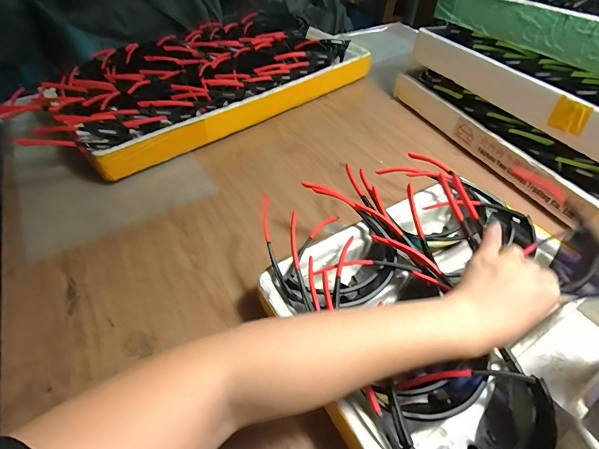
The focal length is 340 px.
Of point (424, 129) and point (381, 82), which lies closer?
point (424, 129)

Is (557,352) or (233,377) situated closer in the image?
(233,377)

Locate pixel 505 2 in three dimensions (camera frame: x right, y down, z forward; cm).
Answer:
(33.5, -36.2, 55.2)

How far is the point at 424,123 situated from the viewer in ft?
2.485

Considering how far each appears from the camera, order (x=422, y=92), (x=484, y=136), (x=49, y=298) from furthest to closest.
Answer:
(x=422, y=92)
(x=484, y=136)
(x=49, y=298)

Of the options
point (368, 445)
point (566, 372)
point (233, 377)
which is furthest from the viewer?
point (566, 372)

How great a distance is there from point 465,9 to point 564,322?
1.805 feet

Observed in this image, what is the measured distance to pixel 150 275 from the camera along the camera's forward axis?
0.461 m

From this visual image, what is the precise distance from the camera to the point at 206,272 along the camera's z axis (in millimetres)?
485

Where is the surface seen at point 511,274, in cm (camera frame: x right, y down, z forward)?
(17.8, 4.2, 28.7)

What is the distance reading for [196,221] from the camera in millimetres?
527

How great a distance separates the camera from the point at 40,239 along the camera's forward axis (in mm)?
507

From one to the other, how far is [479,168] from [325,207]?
32.5 cm

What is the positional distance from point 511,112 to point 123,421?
26.90 inches

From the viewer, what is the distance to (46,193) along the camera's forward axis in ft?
1.834

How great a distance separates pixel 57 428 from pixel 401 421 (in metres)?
0.248

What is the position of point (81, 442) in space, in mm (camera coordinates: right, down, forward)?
(-110, 110, 171)

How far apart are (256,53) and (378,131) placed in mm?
357

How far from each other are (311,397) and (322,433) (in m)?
0.153

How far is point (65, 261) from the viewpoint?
1.565 ft

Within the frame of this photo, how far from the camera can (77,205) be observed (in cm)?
56.0

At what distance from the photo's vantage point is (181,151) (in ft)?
2.115
